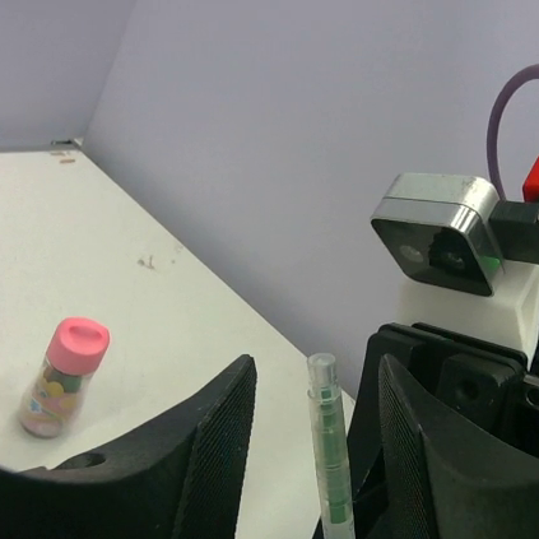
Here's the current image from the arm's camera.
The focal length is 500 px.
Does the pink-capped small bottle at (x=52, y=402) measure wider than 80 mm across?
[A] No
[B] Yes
A
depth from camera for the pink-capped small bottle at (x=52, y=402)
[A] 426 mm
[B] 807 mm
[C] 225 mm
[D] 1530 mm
A
